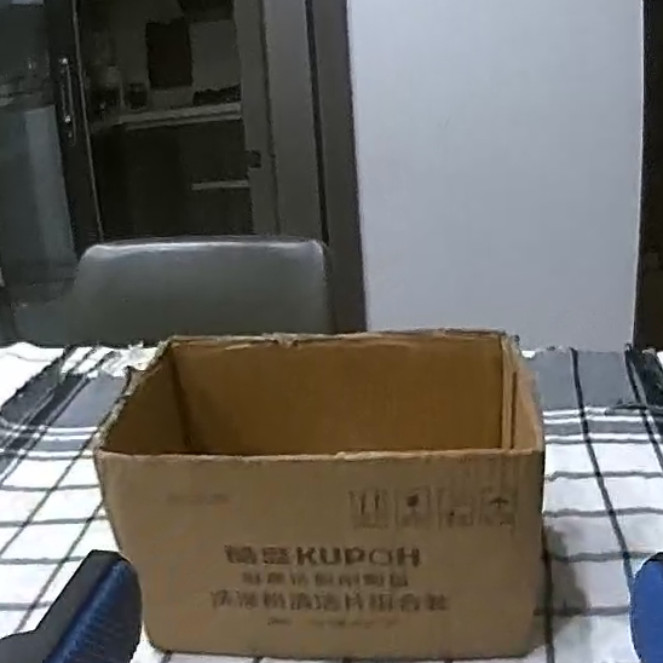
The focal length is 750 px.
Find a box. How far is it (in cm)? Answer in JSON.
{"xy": [304, 497], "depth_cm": 36.6}
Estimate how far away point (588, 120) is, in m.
1.432
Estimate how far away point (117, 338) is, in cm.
92.6
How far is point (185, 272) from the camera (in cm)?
92.5
